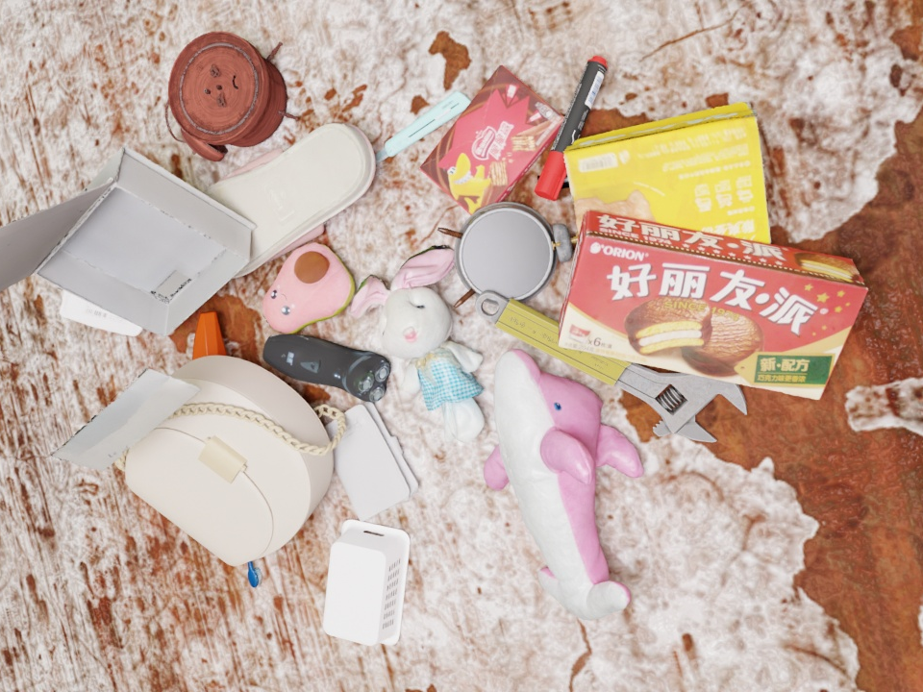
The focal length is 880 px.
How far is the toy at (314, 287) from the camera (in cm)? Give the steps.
Edges: (262, 313), (349, 271)
True span across the view ≈ 10.6 cm
Span in pixels = √((349 - 262)² + (313 - 271)²) = 97 px
Depth = focal length · true span / span in pixels = 880 · 10.6 / 97 = 96.2 cm
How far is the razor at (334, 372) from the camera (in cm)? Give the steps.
Edges: (263, 349), (386, 381)
True span across the view ≈ 13.7 cm
Span in pixels = √((386 - 263)² + (381 - 349)²) = 127 px
Depth = focal length · true span / span in pixels = 880 · 13.7 / 127 = 94.9 cm
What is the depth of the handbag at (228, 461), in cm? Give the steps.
Edges: (172, 375), (328, 490)
True span across the view ≈ 20.8 cm
Span in pixels = √((328 - 172)² + (490 - 375)²) = 194 px
Depth = focal length · true span / span in pixels = 880 · 20.8 / 194 = 94.4 cm
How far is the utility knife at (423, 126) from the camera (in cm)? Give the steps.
Edges: (377, 160), (465, 95)
True span across the view ≈ 11.5 cm
Span in pixels = √((465 - 377)² + (160 - 95)²) = 109 px
Depth = focal length · true span / span in pixels = 880 · 11.5 / 109 = 92.8 cm
